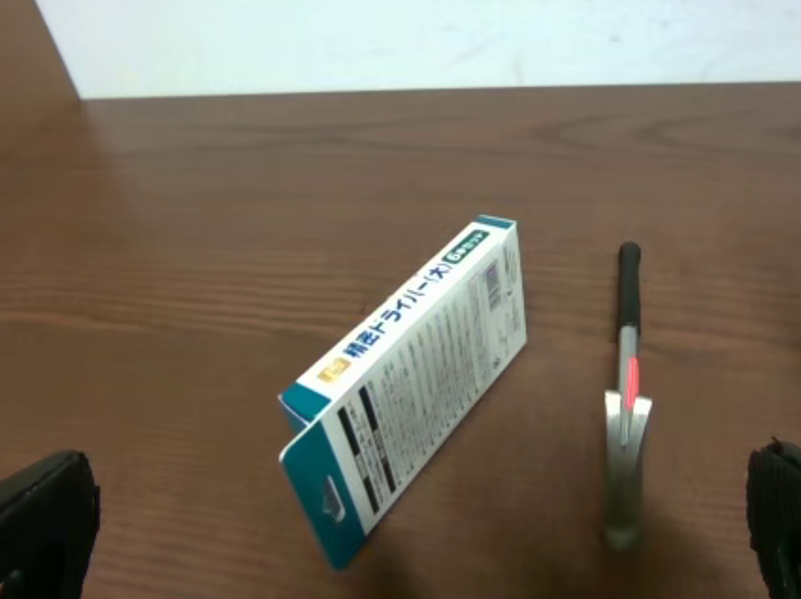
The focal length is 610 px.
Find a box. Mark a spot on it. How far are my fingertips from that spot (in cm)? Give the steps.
Where the fingertips would meet: pixel (437, 477), depth ≈ 9.5 cm
Box: pixel (377, 402), depth ≈ 23.0 cm
Forward = object depth - fingertip depth = 23.0 - 9.5 = 13.5 cm
Right of the fingertips ≈ -2.4 cm
Down from the fingertips ≈ 1.9 cm
Total distance = √(forward² + right² + down²) = √(13.5² + (-2.4)² + 1.9²) = 13.8 cm
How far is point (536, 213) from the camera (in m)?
0.427
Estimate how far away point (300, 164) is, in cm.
51.6
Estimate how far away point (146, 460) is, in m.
0.292
